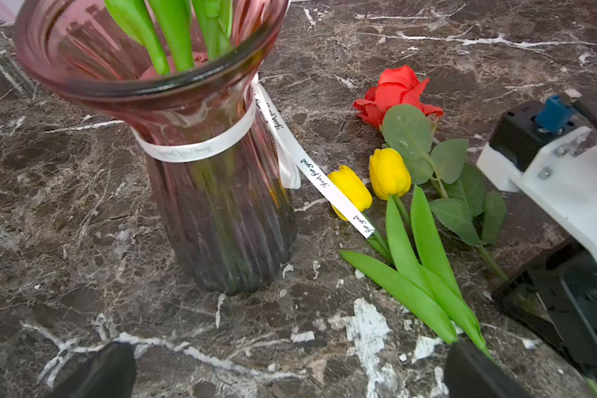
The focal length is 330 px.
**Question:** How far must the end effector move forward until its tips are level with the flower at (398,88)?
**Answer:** 27.7 cm

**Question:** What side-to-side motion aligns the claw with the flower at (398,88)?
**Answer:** 11.4 cm to the right

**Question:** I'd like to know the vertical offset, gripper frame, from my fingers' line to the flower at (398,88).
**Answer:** 0.5 cm up

